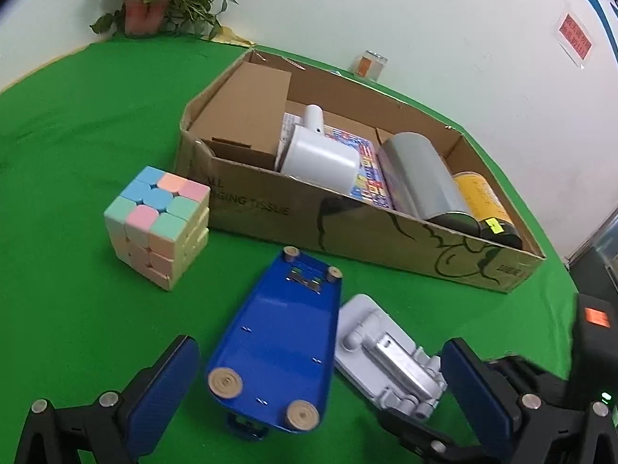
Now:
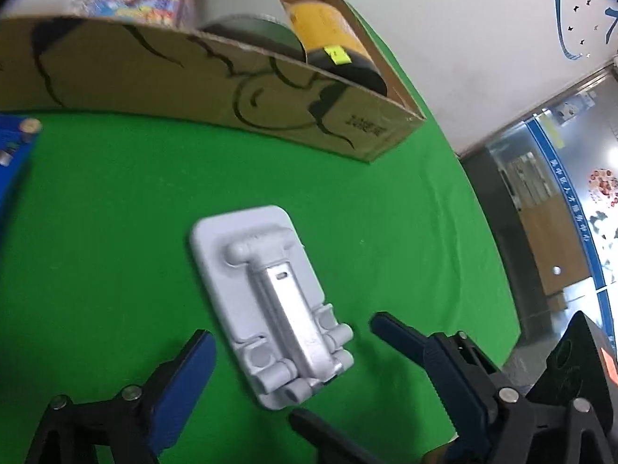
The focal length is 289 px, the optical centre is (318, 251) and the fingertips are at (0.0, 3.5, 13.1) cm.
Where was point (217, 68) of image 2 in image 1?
[433, 242]
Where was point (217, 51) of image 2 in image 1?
[436, 234]
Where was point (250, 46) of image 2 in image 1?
[454, 231]
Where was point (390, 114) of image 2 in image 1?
[524, 260]
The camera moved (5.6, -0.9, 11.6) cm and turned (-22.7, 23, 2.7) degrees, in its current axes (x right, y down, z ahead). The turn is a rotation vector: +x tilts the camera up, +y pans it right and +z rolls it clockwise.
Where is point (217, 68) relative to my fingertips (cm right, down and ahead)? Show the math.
Match in image 1: (433, 242)
Lens distortion: too large to triangulate
Estimated depth ~ 13.0 cm
Right of the camera ~ -5.6 cm
Down from the camera ~ -10.2 cm
From the fingertips = (right, down, depth) - fingertips = (-5.6, -10.2, 13.0) - (0.0, 3.5, 13.1) = (-5.6, -13.7, -0.1) cm
Would the fingertips close on that exact spot? no
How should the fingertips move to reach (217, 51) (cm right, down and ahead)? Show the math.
Match in image 1: (436, 234)
Lens distortion: too large to triangulate
Estimated depth ~ 11.8 cm
Right of the camera ~ -5.3 cm
Down from the camera ~ -10.4 cm
From the fingertips = (right, down, depth) - fingertips = (-5.3, -10.4, 11.8) - (0.0, 3.5, 13.1) = (-5.3, -13.9, -1.3) cm
Would the fingertips close on that exact spot? no
